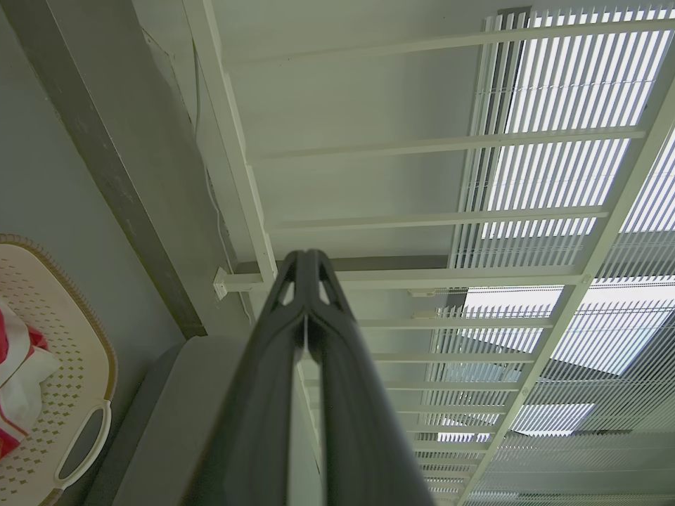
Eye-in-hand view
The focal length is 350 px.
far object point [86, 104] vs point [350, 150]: point [350, 150]
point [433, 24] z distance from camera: 30.9 inches
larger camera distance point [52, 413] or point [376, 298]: point [376, 298]
